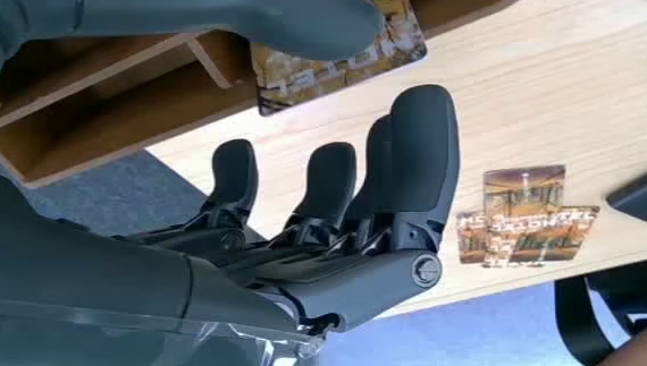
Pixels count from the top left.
patterned card in view	Y
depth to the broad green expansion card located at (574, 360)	Not in this picture
3D distance between the spot at (639, 230) and the spot at (630, 222)	1 inch
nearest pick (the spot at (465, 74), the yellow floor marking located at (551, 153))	Not in this picture
